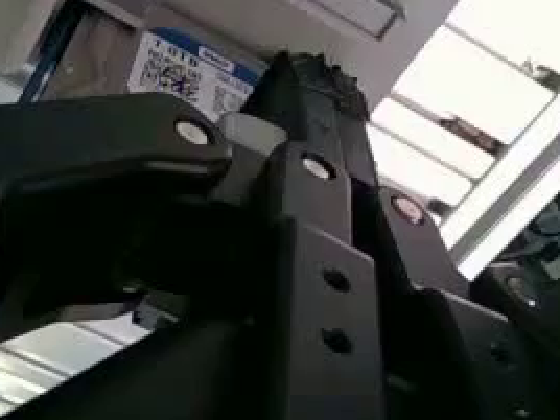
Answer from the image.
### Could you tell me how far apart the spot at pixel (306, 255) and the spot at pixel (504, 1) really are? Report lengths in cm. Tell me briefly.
Somewhere around 27.5 centimeters.

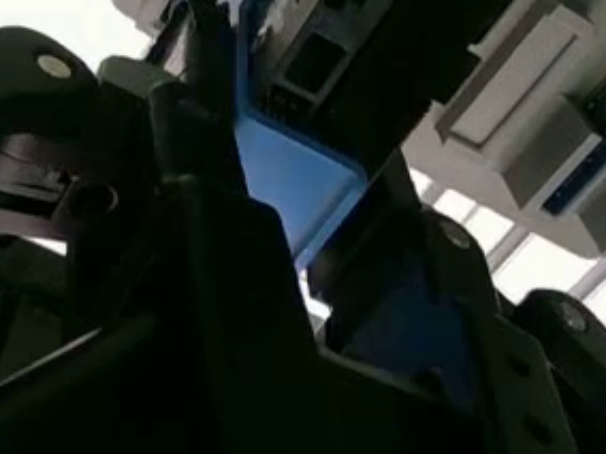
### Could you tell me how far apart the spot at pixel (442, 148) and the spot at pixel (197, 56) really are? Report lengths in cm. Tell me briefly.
Somewhere around 18.1 centimeters.

